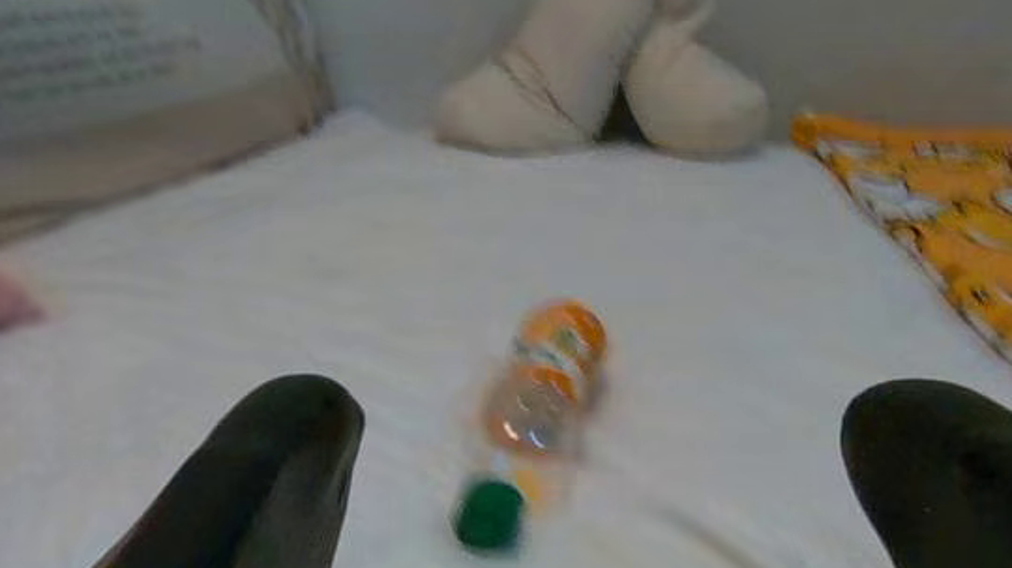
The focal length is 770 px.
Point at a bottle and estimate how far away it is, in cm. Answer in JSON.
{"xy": [523, 439], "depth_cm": 39.5}
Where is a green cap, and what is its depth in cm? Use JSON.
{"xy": [486, 523], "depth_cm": 33.7}
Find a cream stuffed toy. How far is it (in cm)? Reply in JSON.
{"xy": [615, 17], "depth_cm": 105.0}
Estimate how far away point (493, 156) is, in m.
1.039
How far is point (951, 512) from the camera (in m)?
0.081
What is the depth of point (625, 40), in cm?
106.7
